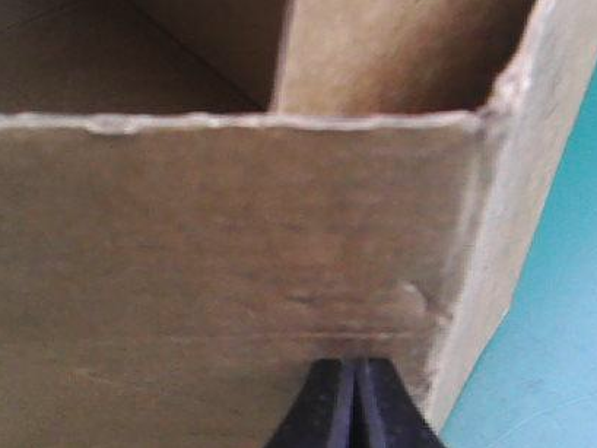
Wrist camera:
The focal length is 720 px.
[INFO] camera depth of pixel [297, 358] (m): 0.12
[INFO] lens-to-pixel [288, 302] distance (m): 0.11
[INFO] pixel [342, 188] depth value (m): 0.09
